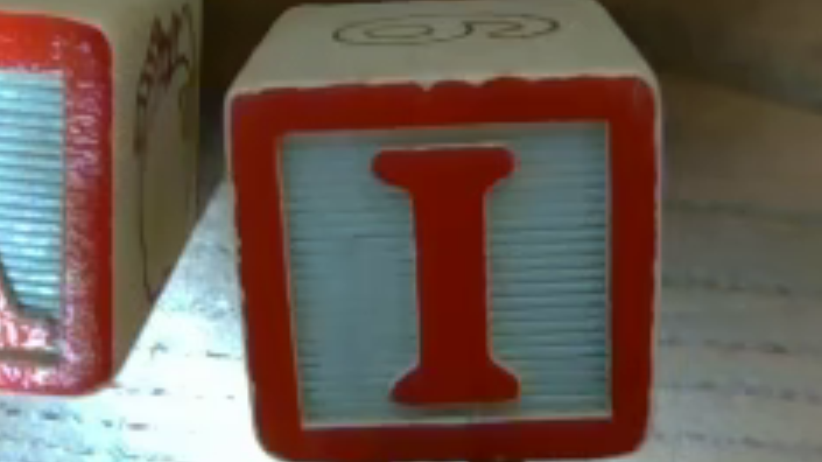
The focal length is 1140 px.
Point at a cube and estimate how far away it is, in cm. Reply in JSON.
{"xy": [445, 124], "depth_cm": 7.7}
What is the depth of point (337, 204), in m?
0.078
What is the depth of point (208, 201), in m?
0.111
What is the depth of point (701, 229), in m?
0.110
